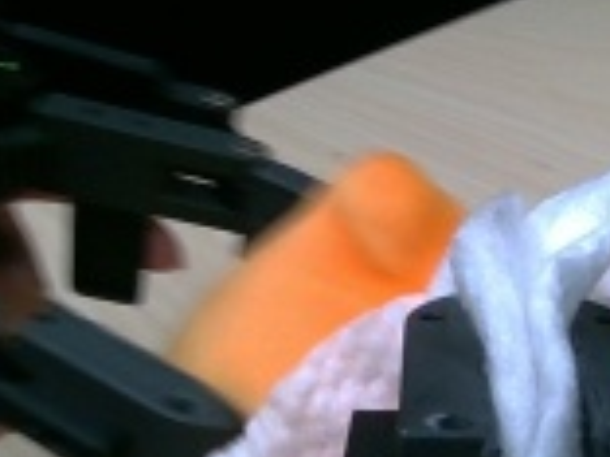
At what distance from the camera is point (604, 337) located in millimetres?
89

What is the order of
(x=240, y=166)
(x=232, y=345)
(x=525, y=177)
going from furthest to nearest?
(x=525, y=177), (x=240, y=166), (x=232, y=345)

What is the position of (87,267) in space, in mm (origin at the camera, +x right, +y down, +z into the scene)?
(-52, 10, 218)

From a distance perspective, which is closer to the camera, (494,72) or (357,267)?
(357,267)

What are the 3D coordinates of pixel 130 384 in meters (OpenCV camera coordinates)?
(-0.021, 0.019, 0.107)

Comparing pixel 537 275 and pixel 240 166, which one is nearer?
pixel 537 275

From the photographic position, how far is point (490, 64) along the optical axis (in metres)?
0.566

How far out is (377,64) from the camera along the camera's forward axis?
24.02 inches

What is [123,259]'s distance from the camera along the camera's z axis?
0.710 ft

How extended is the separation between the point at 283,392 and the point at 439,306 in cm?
2.5

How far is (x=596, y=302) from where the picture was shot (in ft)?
0.358

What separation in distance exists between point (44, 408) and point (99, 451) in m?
0.014

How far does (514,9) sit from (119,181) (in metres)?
0.530

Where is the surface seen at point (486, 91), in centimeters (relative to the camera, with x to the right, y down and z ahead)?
(11.4, -8.5, 52.7)

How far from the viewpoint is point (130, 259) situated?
0.216 m

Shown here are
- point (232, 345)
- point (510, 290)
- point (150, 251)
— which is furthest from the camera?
point (150, 251)

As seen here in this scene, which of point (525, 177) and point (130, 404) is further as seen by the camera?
point (525, 177)

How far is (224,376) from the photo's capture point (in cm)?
12.8

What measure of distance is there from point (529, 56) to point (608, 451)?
0.527 meters

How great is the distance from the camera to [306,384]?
109 mm

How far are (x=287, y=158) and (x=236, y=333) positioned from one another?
365 millimetres

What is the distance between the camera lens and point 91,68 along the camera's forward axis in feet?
0.666

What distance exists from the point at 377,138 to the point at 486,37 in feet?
0.555
